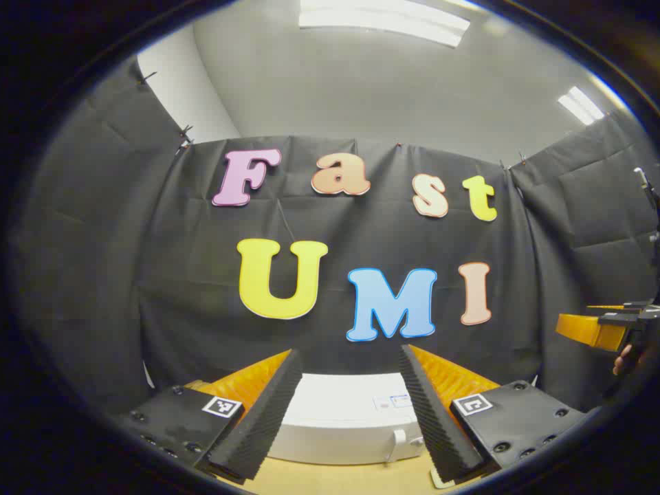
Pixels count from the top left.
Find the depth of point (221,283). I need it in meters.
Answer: 0.758 m
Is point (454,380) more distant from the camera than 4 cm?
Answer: yep
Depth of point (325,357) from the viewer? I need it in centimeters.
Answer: 72.0 cm
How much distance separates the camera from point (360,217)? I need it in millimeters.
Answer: 852 mm
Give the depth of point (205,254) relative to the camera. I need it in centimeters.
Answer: 78.0 cm
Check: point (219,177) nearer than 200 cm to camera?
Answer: yep
